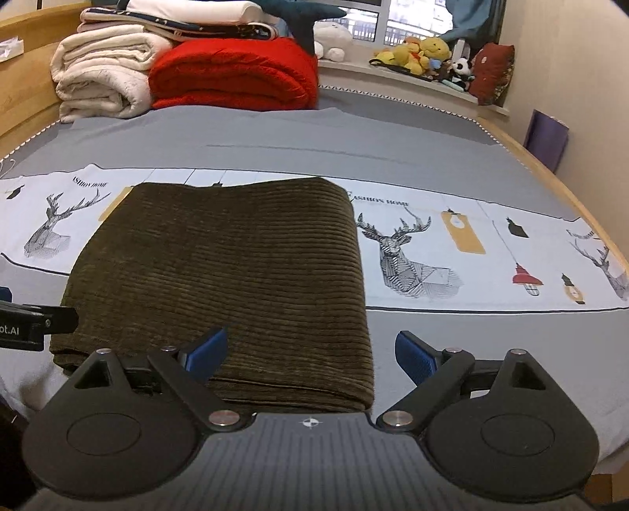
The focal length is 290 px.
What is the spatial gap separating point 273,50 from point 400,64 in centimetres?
89.2

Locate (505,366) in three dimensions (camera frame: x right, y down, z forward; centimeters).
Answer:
(6.0, 3.1, 7.2)

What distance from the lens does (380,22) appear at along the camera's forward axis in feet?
5.105

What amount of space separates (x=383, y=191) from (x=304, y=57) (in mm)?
685

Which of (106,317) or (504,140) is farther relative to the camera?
(504,140)

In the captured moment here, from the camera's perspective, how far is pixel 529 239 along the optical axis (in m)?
0.515

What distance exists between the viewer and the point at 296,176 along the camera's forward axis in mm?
569

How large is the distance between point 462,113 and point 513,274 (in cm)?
122.1

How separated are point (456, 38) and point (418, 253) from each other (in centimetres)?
174.6

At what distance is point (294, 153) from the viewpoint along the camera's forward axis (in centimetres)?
64.8

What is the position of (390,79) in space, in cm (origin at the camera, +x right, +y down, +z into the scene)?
(39.4, -91.2, 118.9)

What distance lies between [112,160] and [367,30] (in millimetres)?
2019

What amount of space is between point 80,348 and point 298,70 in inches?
36.70

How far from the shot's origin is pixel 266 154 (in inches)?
24.99

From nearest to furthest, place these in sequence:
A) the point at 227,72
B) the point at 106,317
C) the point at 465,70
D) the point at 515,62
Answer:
the point at 106,317 → the point at 227,72 → the point at 515,62 → the point at 465,70

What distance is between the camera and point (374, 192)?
556mm

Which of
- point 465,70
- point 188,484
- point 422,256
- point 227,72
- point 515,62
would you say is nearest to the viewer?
point 188,484

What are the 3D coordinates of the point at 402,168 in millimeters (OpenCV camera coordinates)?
(221, -232, 654)

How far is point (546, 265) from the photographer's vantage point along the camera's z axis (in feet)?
1.510

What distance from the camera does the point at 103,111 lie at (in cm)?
81.8

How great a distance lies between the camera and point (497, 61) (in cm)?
97.4

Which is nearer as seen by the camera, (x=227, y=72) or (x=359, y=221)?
(x=359, y=221)

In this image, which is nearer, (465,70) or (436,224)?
(436,224)
